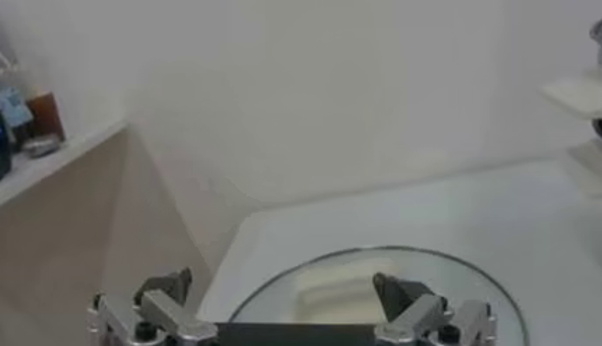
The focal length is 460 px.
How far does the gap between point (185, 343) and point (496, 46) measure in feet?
2.017

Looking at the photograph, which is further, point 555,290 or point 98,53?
point 98,53

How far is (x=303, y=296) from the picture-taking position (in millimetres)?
412

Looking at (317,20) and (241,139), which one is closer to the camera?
(317,20)

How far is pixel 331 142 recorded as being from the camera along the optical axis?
0.713 m

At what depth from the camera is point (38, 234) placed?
2.872ft

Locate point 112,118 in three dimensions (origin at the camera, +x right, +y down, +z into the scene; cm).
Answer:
(-32.2, -9.3, 76.1)

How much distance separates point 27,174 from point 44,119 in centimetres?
13.8

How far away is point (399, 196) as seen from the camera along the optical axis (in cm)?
65.9

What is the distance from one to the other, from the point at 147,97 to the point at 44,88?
0.508 ft

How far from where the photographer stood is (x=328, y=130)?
2.324 ft

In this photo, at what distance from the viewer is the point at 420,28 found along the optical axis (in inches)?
25.23

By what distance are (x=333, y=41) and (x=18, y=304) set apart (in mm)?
863

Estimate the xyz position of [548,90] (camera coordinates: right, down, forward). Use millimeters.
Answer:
(177, -60, 343)

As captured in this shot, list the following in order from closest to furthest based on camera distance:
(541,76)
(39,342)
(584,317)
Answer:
(584,317), (541,76), (39,342)

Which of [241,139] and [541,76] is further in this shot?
[241,139]

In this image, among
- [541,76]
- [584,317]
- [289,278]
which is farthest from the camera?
[541,76]

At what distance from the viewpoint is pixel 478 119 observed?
671 millimetres

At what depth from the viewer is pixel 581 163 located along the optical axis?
36.0 centimetres

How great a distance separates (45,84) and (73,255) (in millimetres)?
366

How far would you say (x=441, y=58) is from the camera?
0.650m

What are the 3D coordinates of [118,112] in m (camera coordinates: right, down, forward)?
(-0.310, -0.102, 0.756)

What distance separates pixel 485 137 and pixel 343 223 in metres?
0.242
